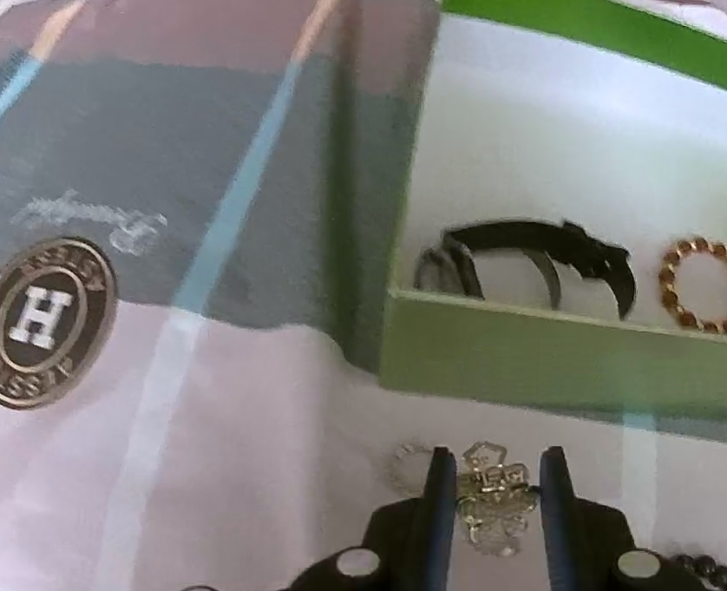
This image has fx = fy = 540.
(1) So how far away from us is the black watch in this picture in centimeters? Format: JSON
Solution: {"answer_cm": 22.7}
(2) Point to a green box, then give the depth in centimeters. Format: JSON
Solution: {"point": [633, 367], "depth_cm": 15.7}
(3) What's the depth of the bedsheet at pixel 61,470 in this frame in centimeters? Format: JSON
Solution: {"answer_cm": 18.1}
